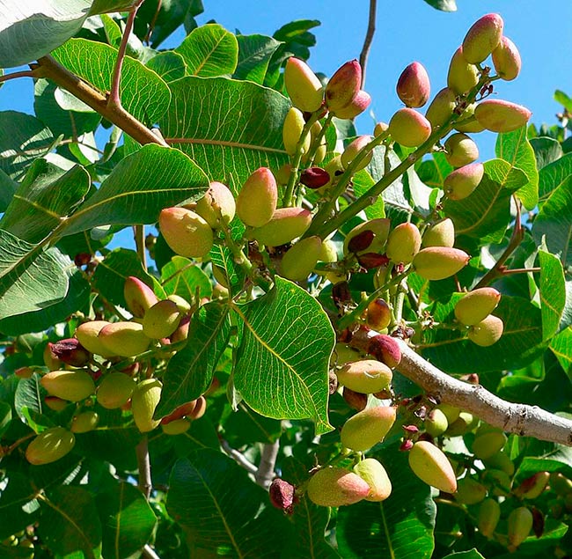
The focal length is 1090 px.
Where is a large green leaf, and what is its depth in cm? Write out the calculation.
Location: (285, 355)
Opposite edges: (276, 277), (292, 418)
Span in the image = sqrt((292 - 276)**2 + (418 - 277)**2) = 142 px
Physical span ~ 5.3 cm
Distance from the camera = focal length * physical span / span in the image = 1090 * 5.3 / 142 = 40.7 cm
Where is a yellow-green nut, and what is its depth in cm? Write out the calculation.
Location: (336, 487)
Opposite edges: (307, 487), (370, 489)
Span in the image = sqrt((370 - 307)**2 + (489 - 487)**2) = 63 px
Physical span ~ 2.4 cm
Distance from the camera = focal length * physical span / span in the image = 1090 * 2.4 / 63 = 41.5 cm
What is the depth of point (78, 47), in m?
0.498
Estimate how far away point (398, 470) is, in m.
0.533
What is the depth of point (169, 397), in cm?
44.0
